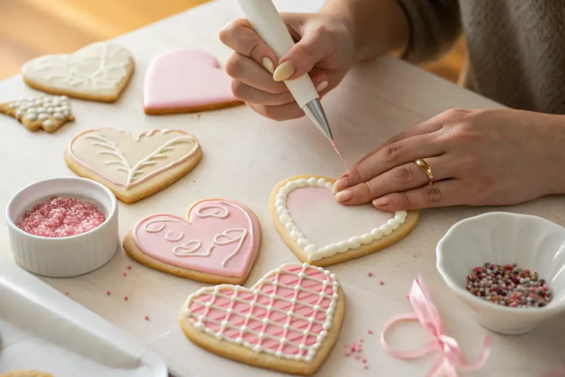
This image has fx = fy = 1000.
For this image, determine the depth of the heart-shaped cookie near (326,213). (in m)
Answer: Approximately 0.669 m.
Can you tell whether the white ramekin near (63,247) is broader than 0.04 m? Write 1 for yes and 0 for no.
Answer: 1
Guess how far the white ramekin near (63,247) is from the lens. (in m)
Answer: The depth is 0.604 m.
